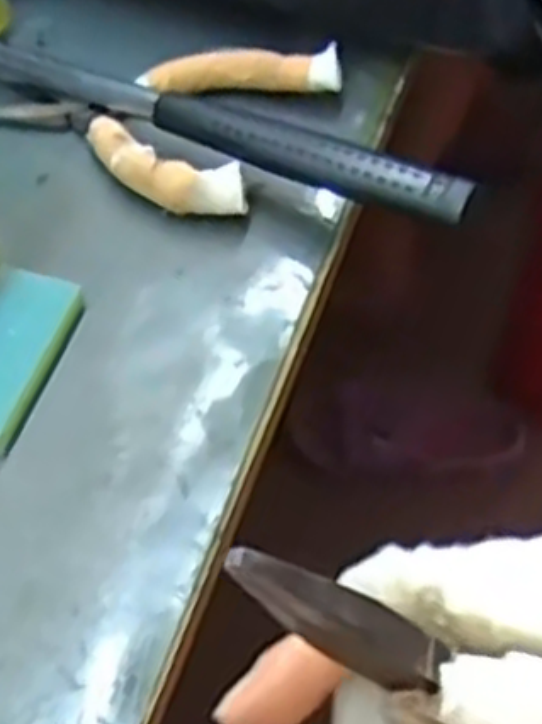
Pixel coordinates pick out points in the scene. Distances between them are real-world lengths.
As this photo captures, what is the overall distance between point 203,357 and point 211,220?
60 millimetres

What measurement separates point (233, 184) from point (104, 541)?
13.7 cm

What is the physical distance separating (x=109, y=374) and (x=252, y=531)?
0.85 metres

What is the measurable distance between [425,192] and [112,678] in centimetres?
18.5

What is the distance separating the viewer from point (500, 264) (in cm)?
117.8

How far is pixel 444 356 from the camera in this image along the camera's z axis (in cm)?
127.3

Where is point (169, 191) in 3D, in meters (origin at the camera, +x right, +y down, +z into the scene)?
(-0.038, -0.063, 0.409)

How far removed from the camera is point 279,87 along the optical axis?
454 mm

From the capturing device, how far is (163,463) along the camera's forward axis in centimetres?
35.4

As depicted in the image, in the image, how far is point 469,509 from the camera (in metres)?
1.22

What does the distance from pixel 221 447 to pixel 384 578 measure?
128 millimetres

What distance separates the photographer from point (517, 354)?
1.26 metres

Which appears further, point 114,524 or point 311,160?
point 311,160

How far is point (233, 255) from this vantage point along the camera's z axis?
40.5 cm

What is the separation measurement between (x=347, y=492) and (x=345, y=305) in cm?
20.3

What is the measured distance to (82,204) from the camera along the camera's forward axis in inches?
16.80

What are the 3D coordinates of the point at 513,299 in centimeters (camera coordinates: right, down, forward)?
(26.1, -6.8, 120.9)

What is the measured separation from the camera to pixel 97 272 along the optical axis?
0.41m

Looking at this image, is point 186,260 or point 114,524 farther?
point 186,260

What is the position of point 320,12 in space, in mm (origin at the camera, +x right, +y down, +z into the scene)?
(21, -148, 460)
